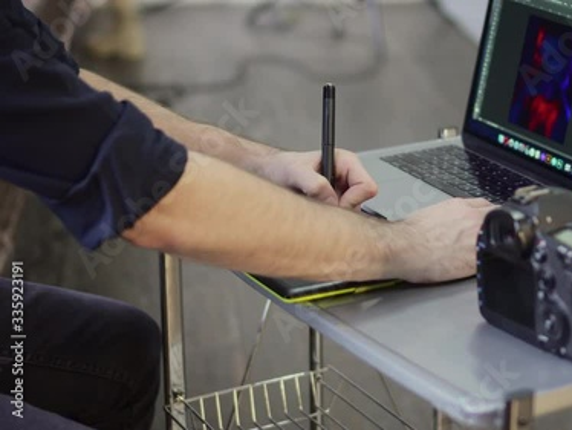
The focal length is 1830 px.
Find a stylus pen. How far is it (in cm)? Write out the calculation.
Location: (328, 135)
Edges: (329, 84), (329, 184)
Size in the image = 184 − 84 = 100 px
Actual size ≈ 9.4 cm
Distance from the camera = focal length × actual size ÷ size in the image = 1830 × 9.4 ÷ 100 = 172.0 cm
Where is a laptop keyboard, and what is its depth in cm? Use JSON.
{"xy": [464, 175], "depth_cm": 189.4}
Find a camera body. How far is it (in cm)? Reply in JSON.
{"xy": [563, 279], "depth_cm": 142.0}
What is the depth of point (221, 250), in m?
1.514
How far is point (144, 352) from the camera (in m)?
1.873
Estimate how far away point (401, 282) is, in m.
1.616
